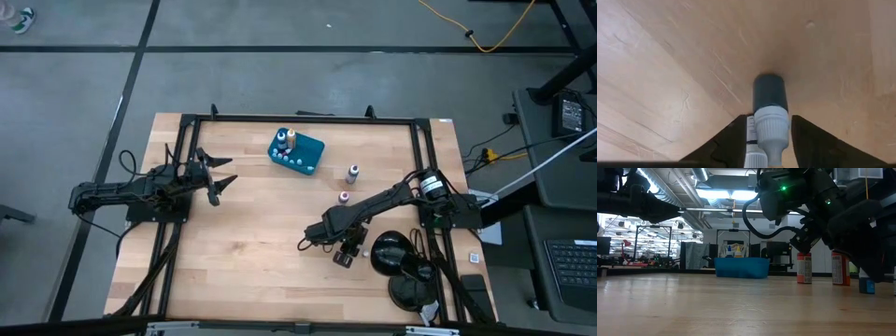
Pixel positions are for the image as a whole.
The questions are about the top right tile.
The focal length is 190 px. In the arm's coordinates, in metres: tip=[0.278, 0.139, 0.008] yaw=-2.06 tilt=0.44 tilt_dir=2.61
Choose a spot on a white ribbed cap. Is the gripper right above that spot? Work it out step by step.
White ribbed cap: pixel (769, 115)
Going straight down, the gripper lands at: (772, 126)
Gap right in the image: about -0.003 m
Gap up in the image: about 0.018 m
Image right, in the arm's axes = (cos(yaw), sin(yaw)) = (cos(-2.06), sin(-2.06)) = (-0.470, -0.883)
Image up, in the arm's axes = (-sin(yaw), cos(yaw)) = (0.883, -0.470)
Move = gap right * image right + gap up * image up = -0.003 * (-0.470, -0.883) + 0.018 * (0.883, -0.470) = (0.017, -0.006) m
Target = tip + move = (0.278, 0.139) + (0.017, -0.006) = (0.295, 0.133) m
Length of the move = sqrt(0.017^2 + (-0.006)^2) = 0.018 m
Lined up (within 0.02 m)? 0.018 < 0.02, so yes
